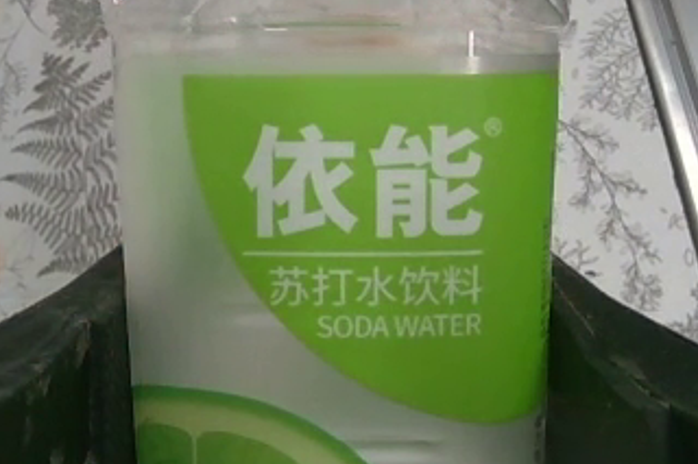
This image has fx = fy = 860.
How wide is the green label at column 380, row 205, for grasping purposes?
1.5 inches

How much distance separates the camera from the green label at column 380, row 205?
3.6 inches

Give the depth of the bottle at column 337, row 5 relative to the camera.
3.7 inches

